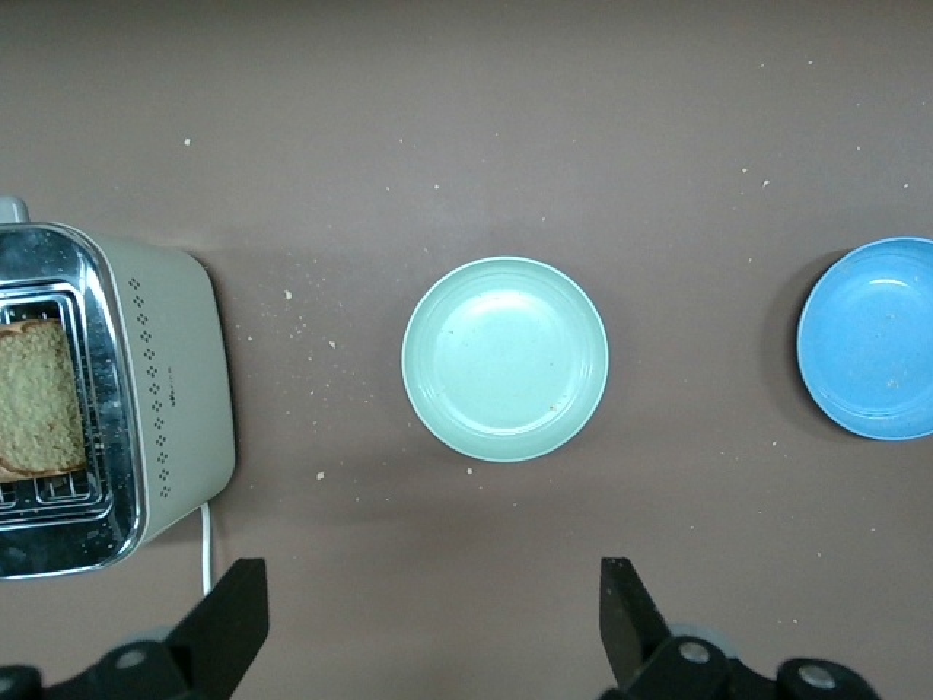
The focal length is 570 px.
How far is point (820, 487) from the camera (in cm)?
57.5
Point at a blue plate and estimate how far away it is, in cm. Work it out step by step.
Pixel: (871, 339)
Opposite edges: (864, 245), (864, 436)
Span in pixels = 436 - 245 = 191 px
True span ≈ 18.6 cm
Depth = focal length × true span / span in pixels = 570 × 18.6 / 191 = 55.5 cm
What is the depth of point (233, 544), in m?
0.577
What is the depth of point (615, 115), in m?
0.549
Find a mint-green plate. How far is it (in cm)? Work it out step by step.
Pixel: (503, 359)
Opposite edges: (401, 360), (608, 360)
Span in pixels = 608 - 401 = 207 px
True span ≈ 19.9 cm
Depth = focal length × true span / span in pixels = 570 × 19.9 / 207 = 54.8 cm
